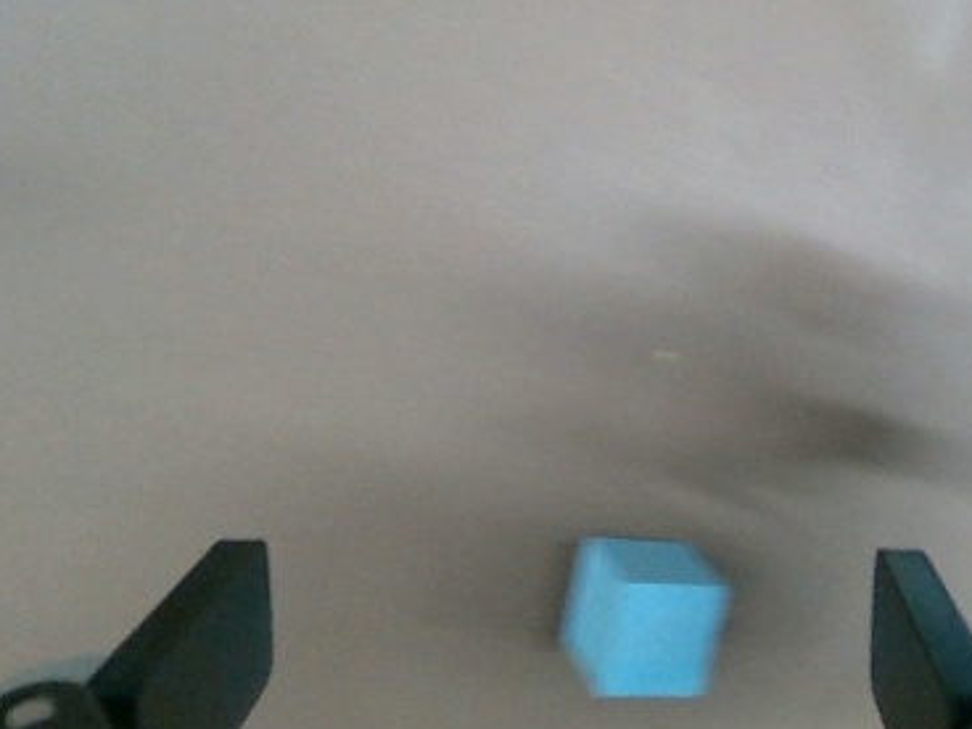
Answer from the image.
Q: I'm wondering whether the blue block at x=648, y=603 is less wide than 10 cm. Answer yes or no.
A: Yes
